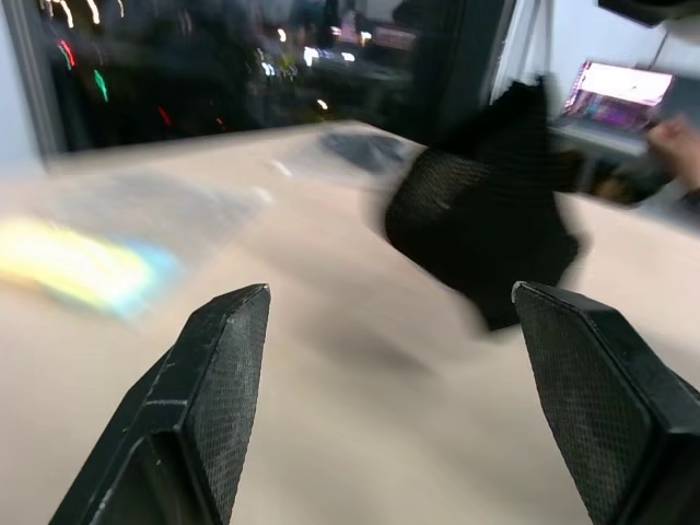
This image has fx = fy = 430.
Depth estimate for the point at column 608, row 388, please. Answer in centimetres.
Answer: Roughly 6.5 cm from the viewpoint.
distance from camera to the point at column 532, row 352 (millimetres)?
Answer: Looks like 97 mm.
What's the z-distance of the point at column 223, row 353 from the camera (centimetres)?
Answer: I'd estimate 7.0 cm.
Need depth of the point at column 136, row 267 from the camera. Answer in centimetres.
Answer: 33.2 cm or so.
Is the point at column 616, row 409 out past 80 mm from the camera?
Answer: No.
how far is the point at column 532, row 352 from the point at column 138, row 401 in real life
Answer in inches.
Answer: Roughly 3.1 in in a straight line.
